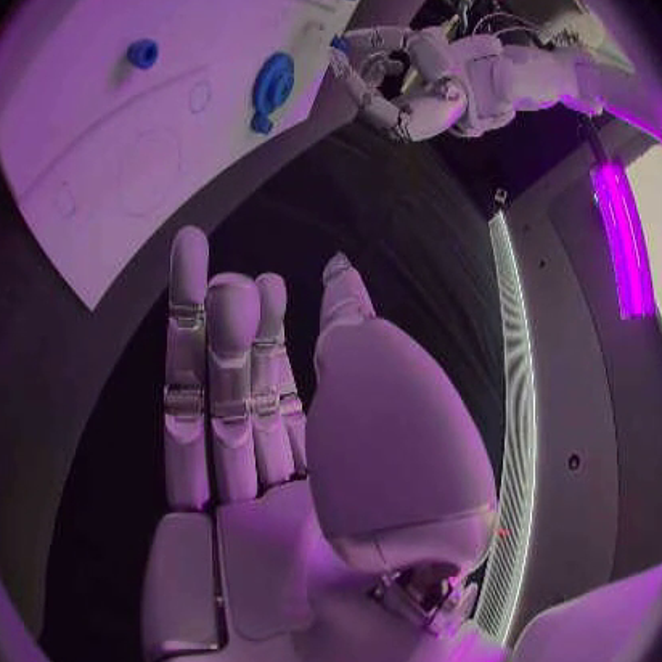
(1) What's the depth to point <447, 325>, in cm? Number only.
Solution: 115.1
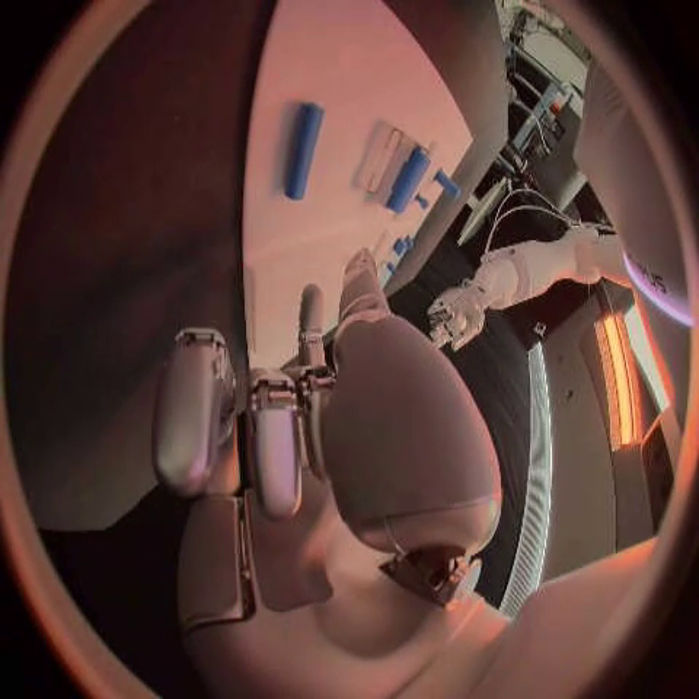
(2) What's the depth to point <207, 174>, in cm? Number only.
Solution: 7.8
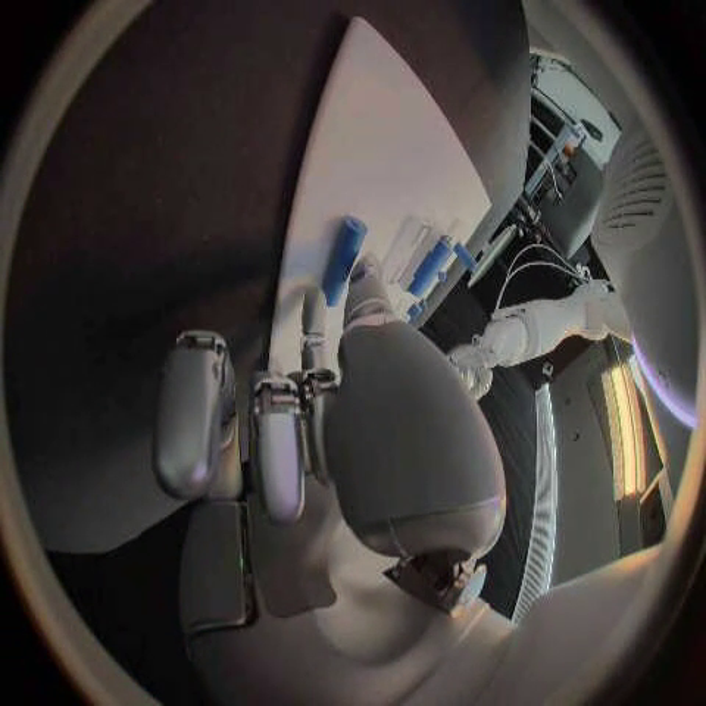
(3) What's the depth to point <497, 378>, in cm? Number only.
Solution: 175.4
